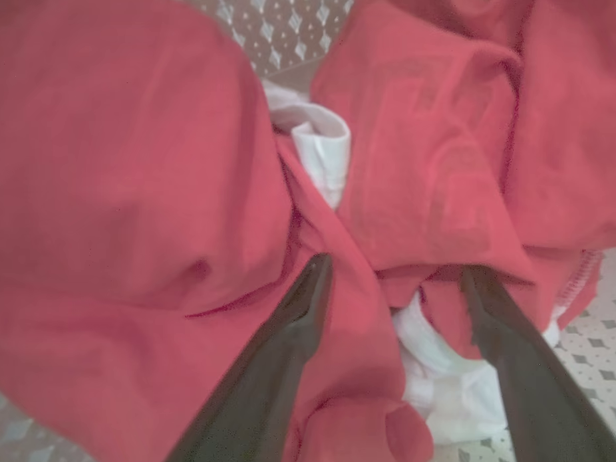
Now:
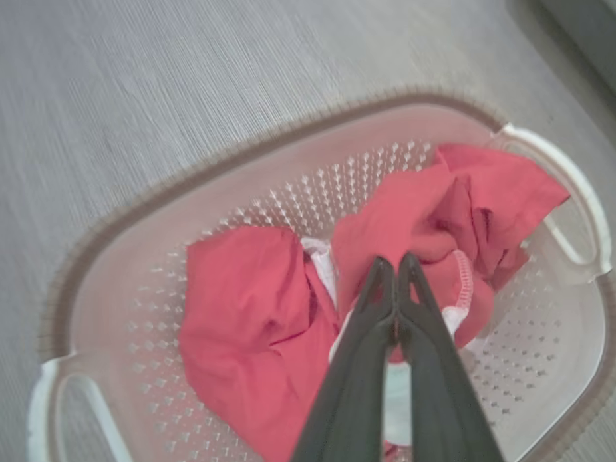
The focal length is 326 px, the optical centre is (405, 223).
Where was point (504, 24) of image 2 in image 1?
out of view
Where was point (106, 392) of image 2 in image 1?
out of view
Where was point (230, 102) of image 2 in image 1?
out of view
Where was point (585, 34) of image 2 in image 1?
out of view
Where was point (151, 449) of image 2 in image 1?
out of view
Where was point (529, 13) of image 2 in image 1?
out of view
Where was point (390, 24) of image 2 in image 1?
out of view
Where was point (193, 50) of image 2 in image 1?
out of view
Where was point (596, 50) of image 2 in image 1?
out of view
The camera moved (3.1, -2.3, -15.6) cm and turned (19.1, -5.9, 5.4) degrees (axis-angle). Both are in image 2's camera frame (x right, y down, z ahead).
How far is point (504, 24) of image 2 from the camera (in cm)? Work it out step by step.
Same point in image 1: out of view, so can't triangulate
Depth ~ 52.5 cm
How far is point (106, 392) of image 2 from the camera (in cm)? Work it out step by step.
Same point in image 1: out of view, so can't triangulate
Depth ~ 17.6 cm
